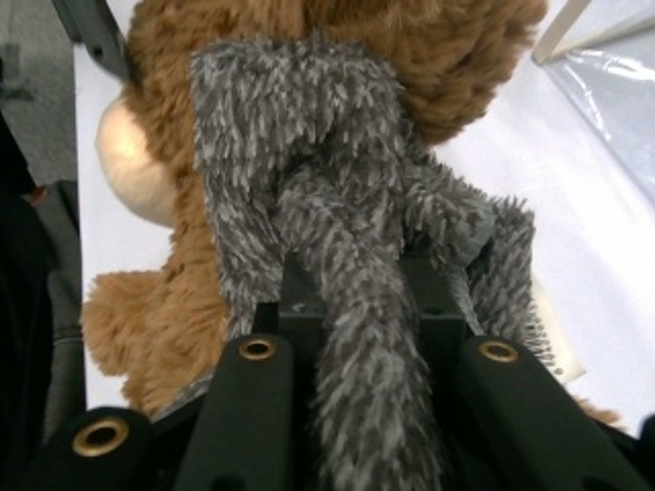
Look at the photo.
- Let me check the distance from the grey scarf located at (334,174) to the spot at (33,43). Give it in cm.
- Approximately 155.9cm.
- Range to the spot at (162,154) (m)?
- Approximately 0.164m.
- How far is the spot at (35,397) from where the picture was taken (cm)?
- Approximately 26.1cm.
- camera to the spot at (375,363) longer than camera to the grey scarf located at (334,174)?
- Nope.
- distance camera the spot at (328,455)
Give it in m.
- Approximately 0.064m.
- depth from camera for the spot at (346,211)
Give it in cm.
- Approximately 9.5cm.
